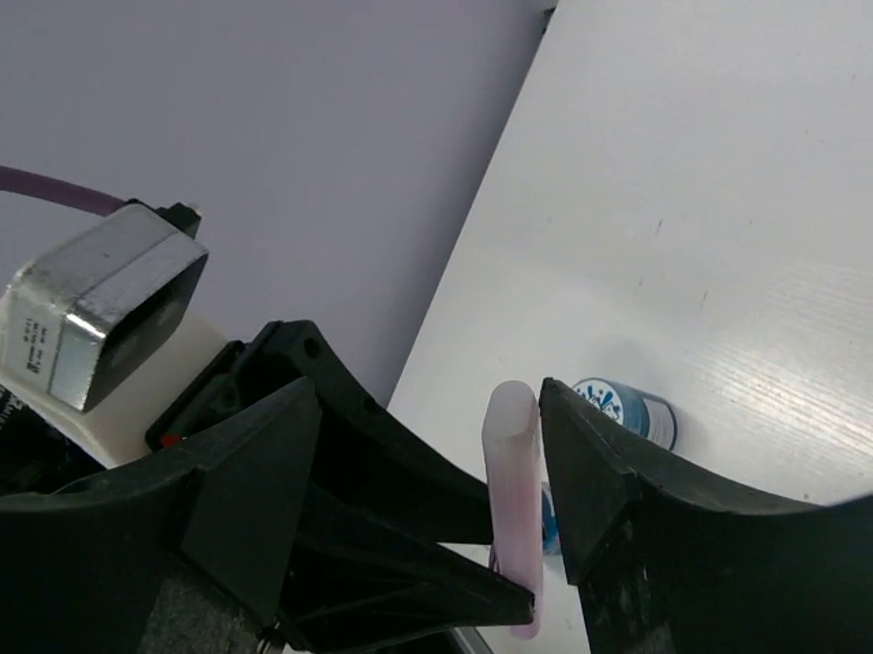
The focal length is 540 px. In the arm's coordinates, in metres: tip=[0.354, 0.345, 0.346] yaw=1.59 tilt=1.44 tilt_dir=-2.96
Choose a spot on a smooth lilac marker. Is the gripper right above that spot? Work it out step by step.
Smooth lilac marker: pixel (510, 428)
Where the gripper would land: (847, 509)
Error right in the image ≈ 0.016 m, after correcting for the viewing angle (in raw pixels, the point is left of the landing spot)
Error up in the image ≈ -0.010 m, after correcting for the viewing angle (in raw pixels, the point is above the landing spot)
Image right, in the arm's axes = (cos(yaw), sin(yaw)) = (cos(1.59), sin(1.59)) = (-0.019, 1.000)
Image up, in the arm's axes = (-sin(yaw), cos(yaw)) = (-1.000, -0.019)
Move = error right · image right + error up · image up = 0.016 · (-0.019, 1.000) + (-0.010) · (-1.000, -0.019) = (0.010, 0.016) m
Goal = tip + move = (0.354, 0.345) + (0.010, 0.016) = (0.364, 0.361) m
Length of the move = √(0.010² + 0.016²) = 0.019 m
Lined up (within 0.02 m)? 0.019 < 0.02, so yes
